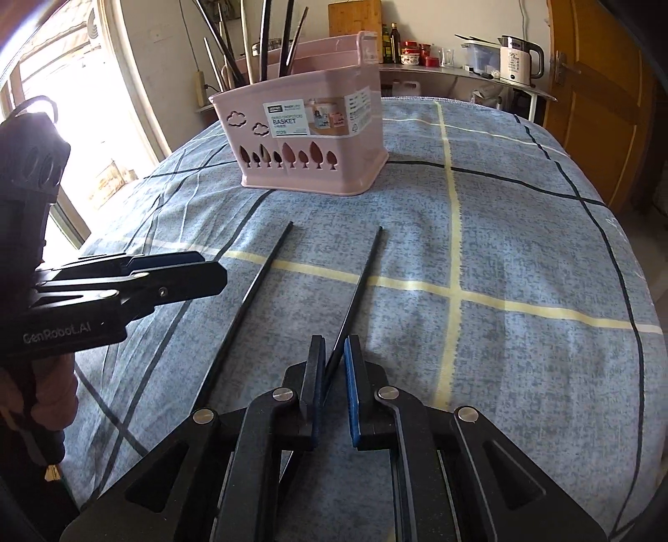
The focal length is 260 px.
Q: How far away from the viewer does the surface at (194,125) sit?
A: 1.141 m, roughly.
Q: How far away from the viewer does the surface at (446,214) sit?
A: 0.175 m, roughly.
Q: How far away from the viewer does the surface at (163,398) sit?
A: 0.121 m, roughly.
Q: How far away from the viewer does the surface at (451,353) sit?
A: 0.115 m, roughly.
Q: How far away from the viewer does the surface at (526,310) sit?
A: 0.118 m, roughly.
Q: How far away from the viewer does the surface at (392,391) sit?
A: 0.079 m, roughly.
